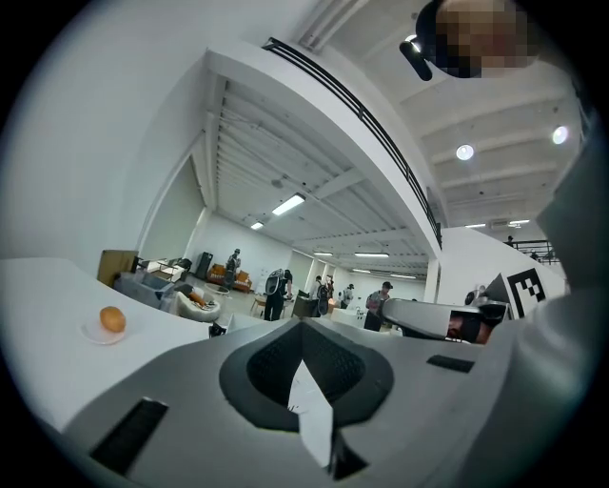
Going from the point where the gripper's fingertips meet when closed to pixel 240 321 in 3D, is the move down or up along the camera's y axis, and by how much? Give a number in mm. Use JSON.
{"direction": "down", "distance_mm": 208}

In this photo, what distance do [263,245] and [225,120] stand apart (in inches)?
210.03

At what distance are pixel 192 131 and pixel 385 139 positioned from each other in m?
3.064

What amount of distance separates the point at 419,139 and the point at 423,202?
1.879 m

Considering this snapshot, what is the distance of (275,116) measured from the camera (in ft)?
4.421

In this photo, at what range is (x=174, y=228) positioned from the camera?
263.3 centimetres

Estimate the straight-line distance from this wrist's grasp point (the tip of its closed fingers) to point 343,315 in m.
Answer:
5.457

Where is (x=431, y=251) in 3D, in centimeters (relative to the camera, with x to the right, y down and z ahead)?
(314.0, 18.9, 286.7)

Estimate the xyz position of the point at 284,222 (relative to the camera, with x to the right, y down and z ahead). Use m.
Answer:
(-0.712, -0.727, 4.900)

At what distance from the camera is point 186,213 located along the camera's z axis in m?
3.083

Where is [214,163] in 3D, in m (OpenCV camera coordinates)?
(-1.827, -1.628, 2.413)

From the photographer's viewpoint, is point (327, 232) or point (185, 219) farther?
point (327, 232)

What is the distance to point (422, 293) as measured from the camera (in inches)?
199.01

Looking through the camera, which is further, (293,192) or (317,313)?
(317,313)

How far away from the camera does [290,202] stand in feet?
8.490

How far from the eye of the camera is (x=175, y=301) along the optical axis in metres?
2.010

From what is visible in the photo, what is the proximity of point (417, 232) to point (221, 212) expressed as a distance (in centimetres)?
664.4

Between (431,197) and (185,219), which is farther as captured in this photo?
(431,197)

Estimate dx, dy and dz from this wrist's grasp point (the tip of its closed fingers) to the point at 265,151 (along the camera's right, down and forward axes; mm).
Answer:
(-605, -1486, 1848)

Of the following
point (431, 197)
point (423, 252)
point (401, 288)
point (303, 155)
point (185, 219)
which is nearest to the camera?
point (303, 155)

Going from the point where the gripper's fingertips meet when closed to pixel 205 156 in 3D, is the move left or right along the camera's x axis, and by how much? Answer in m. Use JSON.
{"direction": "left", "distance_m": 1.787}

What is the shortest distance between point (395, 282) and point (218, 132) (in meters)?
7.855

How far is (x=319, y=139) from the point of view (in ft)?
5.048

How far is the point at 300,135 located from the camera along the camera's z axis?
155.0 cm

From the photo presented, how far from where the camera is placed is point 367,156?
1.295m

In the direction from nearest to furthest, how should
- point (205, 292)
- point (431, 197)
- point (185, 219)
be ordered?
point (205, 292), point (185, 219), point (431, 197)

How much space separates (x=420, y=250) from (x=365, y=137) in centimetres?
388.0
